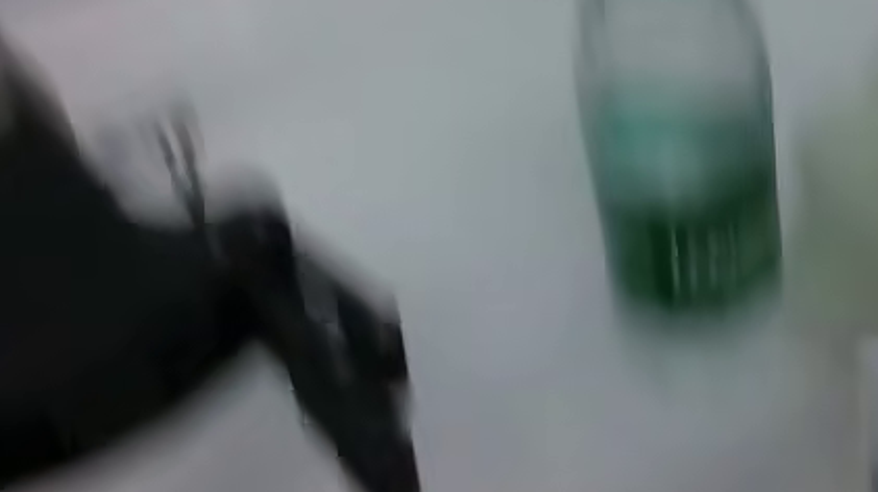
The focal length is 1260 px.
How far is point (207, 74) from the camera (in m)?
0.596
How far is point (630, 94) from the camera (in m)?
0.376
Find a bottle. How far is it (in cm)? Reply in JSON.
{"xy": [672, 57], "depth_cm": 36.7}
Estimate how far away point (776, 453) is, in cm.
38.9
